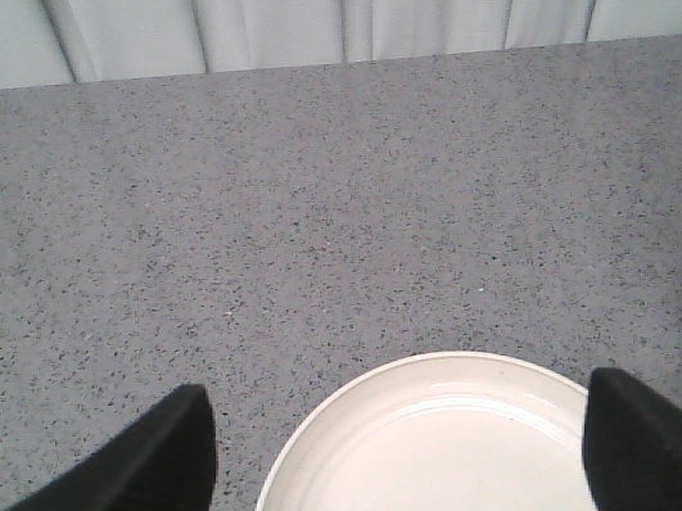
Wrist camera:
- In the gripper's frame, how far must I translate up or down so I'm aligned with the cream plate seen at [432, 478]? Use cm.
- Go 14.8 cm down.
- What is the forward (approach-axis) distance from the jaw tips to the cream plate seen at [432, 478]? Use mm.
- 154 mm or so.
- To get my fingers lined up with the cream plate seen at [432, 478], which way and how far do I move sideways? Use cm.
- Close to 2.0 cm to the right.
